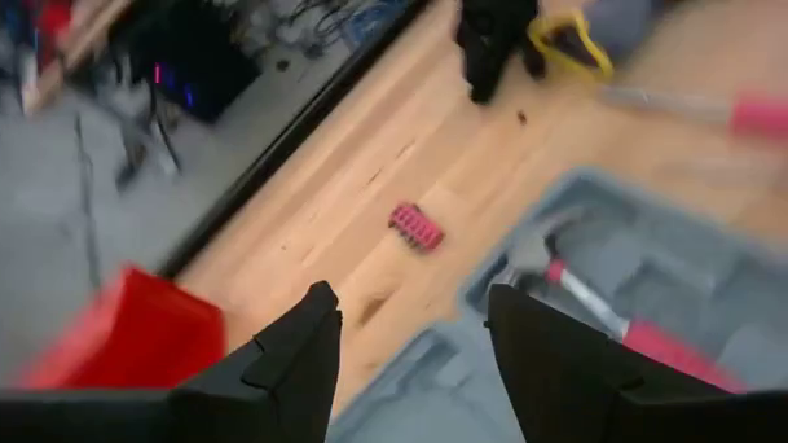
> Which way in the onboard image, up or down, gets the tool pointing at the red-handled hammer located at x=607, y=318?
down
> Quick one: lateral offset from the jaws to the case located at x=634, y=323?
12.3 centimeters to the right
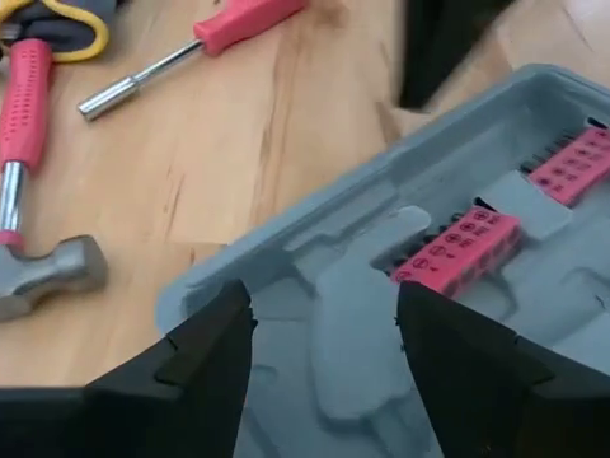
> Which way in the onboard image, up or down, gets the tool pointing at the red-handled driver located at x=187, y=47?
up
> Quick one: lateral offset from the jaws to the red-handled driver located at x=187, y=47?
7.5 centimeters to the left
